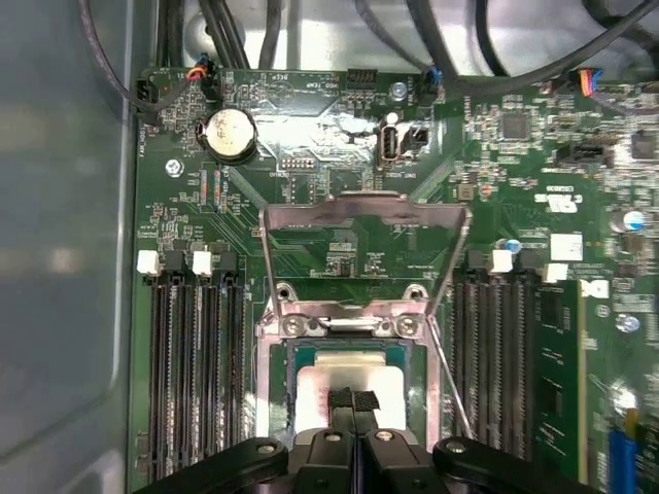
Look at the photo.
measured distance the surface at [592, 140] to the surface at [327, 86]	12.0 cm.
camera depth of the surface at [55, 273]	12.4 cm.
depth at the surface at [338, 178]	17.5 cm.
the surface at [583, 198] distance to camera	17.8 cm.
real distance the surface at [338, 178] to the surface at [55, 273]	10.9 cm.
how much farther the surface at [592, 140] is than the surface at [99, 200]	3.0 cm.
